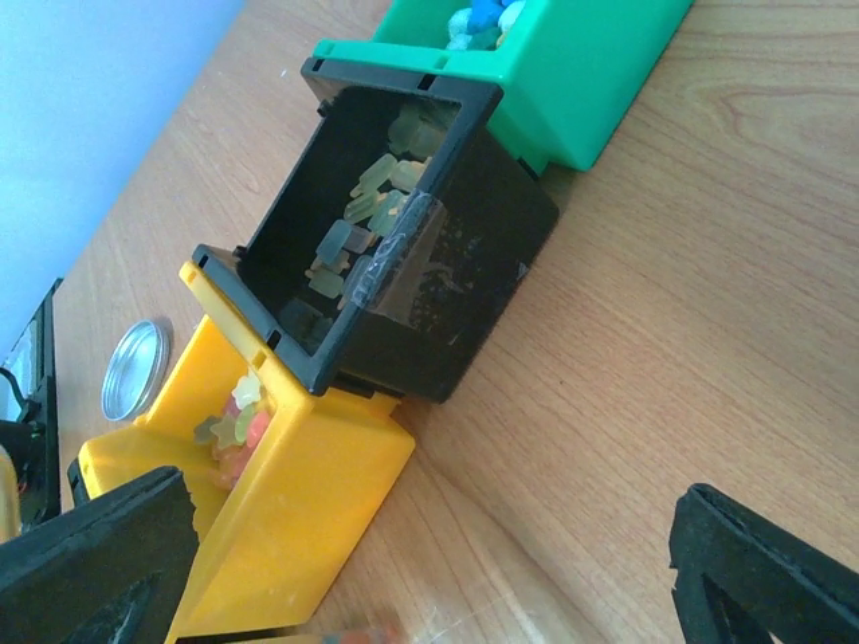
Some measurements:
Query: Imagine wiping the image blank with a sideways stroke beginning at the right border. Does the lid at 138,362 vanish ahead of the centre point?
Result: no
Query: If you guide a person sharing the camera's view toward the smooth yellow plastic bin at 278,535 by clock directions, with 12 straight ahead, is it closer to 3 o'clock or 9 o'clock?
Result: 9 o'clock
